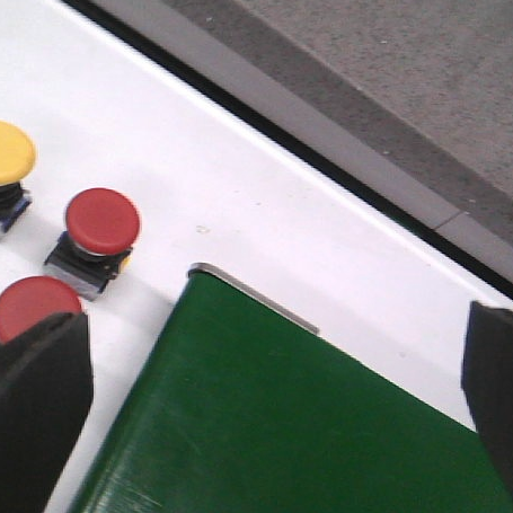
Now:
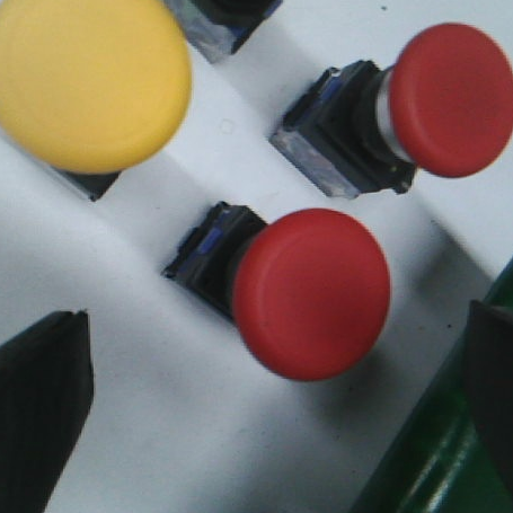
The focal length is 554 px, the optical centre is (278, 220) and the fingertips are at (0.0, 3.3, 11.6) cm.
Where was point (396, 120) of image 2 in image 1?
[72, 234]
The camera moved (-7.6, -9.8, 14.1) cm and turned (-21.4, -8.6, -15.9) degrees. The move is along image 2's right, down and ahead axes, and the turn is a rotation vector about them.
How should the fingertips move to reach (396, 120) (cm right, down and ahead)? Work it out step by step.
In image 1: (72, 234)
Lens distortion: small
Without the rotation = (72, 234) rotated by (21.4, 8.6, 15.9) degrees = (183, -24)
Shift in x = 183 - 396 = -213 px
Pixels from centre = 183 - 278 = -95 px
Depth = (focal length * move right - pixels from centre * move ahead) / shift = (554 * (-7.6) - (-95) * 14.1) / (-213) = (-4210.4 - (-1339.5)) / (-213) = -2870.9 / (-213) = 13.5 cm
Right of the camera = (x - centre x) * depth / focal length = (396 - 278) * 13.5 / 554 = 2.9 cm
Down from the camera = (y - centre y) * depth / focal length = (120 - 220) * 13.5 / 554 = -2.4 cm
Offset = (right, down, depth) - fingertips = (2.9, -2.4, 13.5) - (0.0, 3.3, 11.6) = (2.9, -5.7, 1.9) cm
Is that point where the fingertips would close? no
